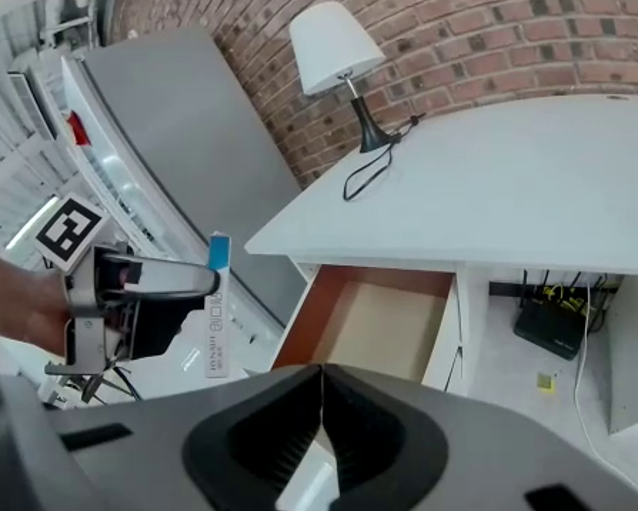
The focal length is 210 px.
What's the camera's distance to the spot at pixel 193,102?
610 mm
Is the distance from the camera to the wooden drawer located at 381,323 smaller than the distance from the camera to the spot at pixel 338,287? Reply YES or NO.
YES
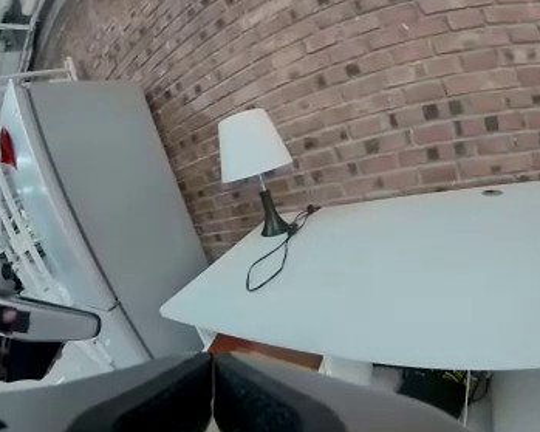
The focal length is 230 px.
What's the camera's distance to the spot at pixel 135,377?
62 mm
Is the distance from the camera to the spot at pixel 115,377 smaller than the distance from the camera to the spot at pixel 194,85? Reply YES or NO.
YES
